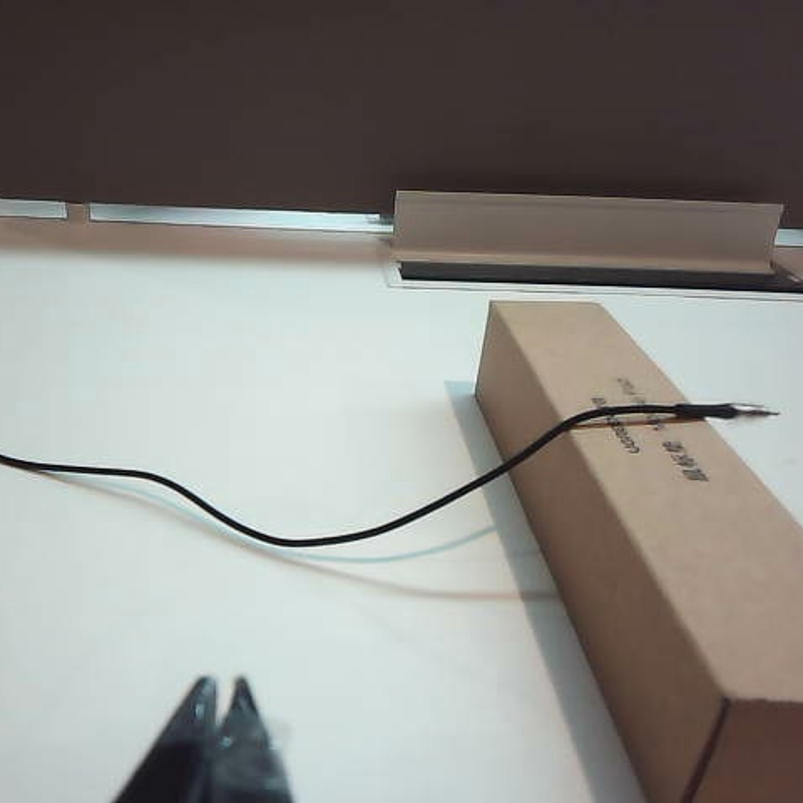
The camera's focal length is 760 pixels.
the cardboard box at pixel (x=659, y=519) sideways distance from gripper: right by 5.4in
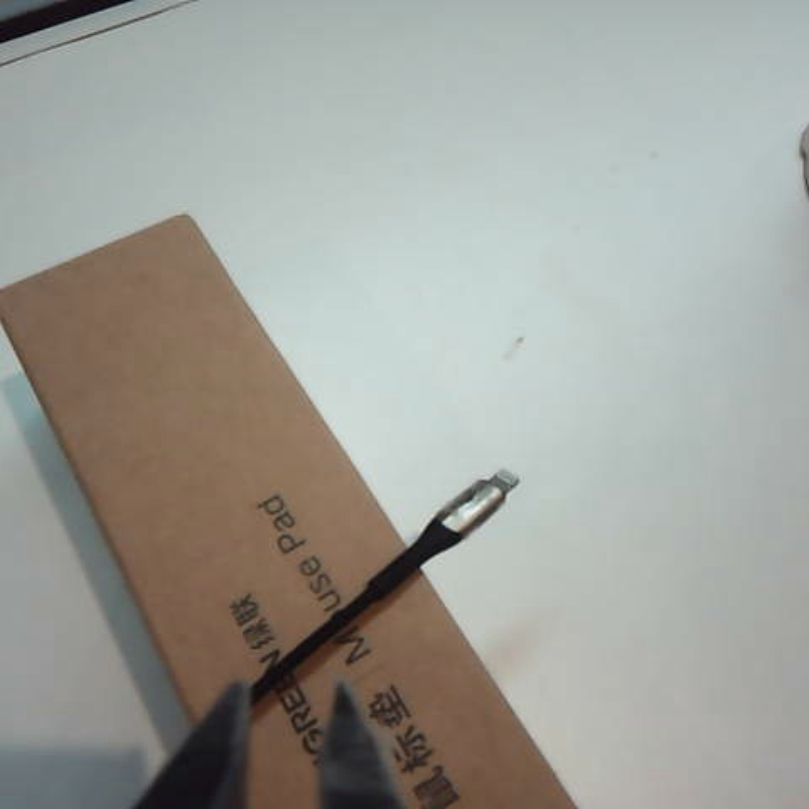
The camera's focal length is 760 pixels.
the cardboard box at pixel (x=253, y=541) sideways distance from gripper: left by 0.8in
